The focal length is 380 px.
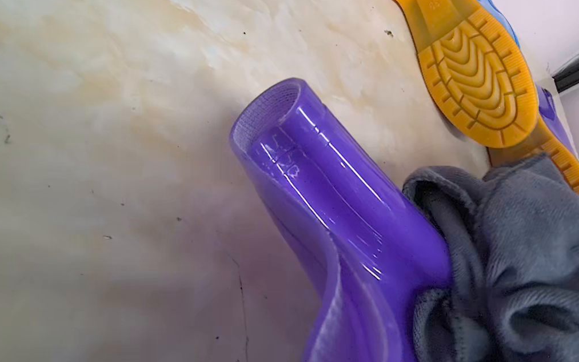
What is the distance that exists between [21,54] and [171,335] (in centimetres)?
11.7

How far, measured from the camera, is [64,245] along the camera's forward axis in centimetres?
15.3

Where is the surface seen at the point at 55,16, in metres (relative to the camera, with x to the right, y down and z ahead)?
(-0.095, -0.065, 0.182)

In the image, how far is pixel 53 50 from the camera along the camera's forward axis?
6.93 inches

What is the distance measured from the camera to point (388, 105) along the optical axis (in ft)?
1.02

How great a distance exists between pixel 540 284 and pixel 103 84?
20.9 cm

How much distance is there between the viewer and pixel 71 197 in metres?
0.16

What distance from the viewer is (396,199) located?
0.537 feet

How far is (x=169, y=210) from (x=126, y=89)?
0.05 m

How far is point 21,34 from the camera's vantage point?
17.1 centimetres

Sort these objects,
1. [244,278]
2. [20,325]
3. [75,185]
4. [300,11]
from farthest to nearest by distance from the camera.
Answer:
[300,11], [244,278], [75,185], [20,325]

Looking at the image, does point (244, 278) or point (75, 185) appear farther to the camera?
point (244, 278)

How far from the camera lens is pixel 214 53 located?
223 millimetres

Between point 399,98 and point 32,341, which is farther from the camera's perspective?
point 399,98

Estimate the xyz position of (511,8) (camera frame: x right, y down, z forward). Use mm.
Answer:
(443, -323, 695)

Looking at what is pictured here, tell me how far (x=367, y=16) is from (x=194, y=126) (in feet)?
0.71

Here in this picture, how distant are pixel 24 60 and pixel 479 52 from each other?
1.060 feet

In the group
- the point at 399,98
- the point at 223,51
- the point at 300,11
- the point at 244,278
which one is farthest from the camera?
the point at 399,98

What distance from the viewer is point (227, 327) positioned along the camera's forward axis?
17.3cm

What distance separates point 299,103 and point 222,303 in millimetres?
89

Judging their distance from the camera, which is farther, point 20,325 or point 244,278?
point 244,278

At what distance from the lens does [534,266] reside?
0.511 ft

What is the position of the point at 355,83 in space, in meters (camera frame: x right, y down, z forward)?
(0.054, -0.071, 0.295)
